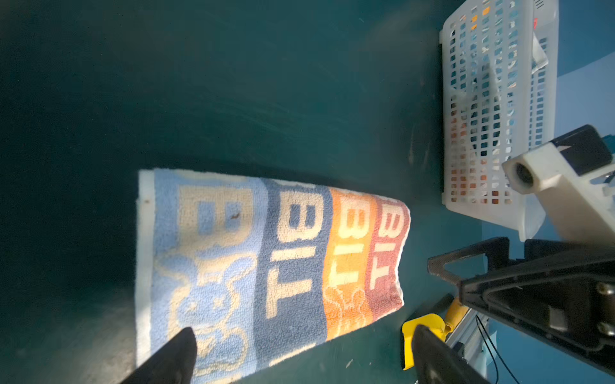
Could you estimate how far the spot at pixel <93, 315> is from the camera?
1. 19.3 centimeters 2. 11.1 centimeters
2. 11.1 centimeters
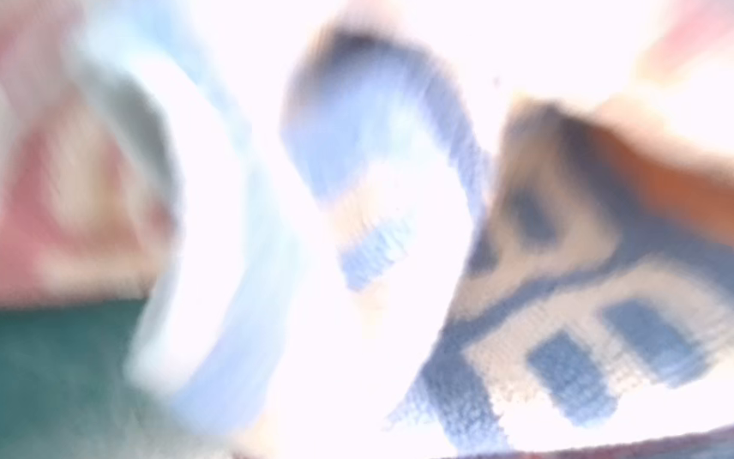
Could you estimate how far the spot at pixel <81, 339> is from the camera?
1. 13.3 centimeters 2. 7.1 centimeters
1. 13.3 centimeters
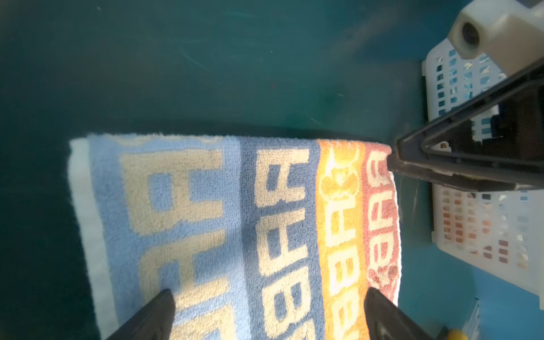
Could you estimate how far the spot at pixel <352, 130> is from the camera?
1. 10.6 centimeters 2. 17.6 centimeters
2. 17.6 centimeters
